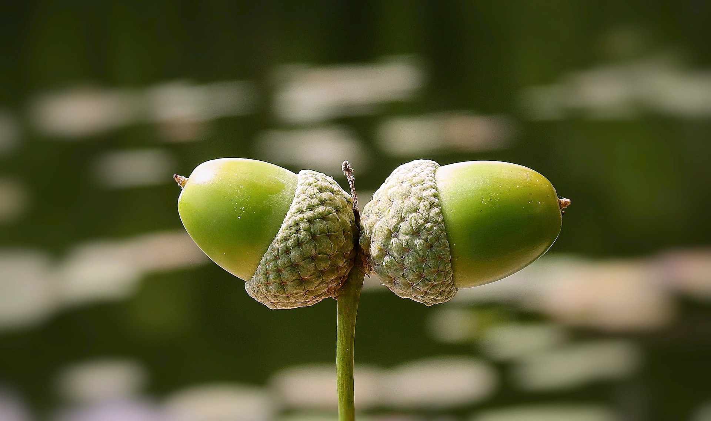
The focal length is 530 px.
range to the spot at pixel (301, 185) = 7.2 centimeters
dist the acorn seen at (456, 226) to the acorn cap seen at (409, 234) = 0.6 centimeters
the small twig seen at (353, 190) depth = 7.6 centimeters
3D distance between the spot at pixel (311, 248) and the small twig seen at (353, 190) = 1.2 centimeters
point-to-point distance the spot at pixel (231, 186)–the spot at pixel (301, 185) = 0.9 centimeters
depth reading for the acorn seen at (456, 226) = 6.7 centimeters
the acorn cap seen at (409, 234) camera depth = 6.7 centimeters
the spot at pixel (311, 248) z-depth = 6.8 centimeters
